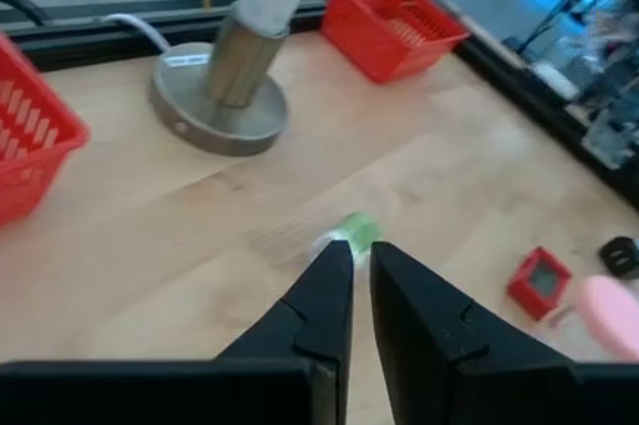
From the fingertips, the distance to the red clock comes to 31.2 centimetres.
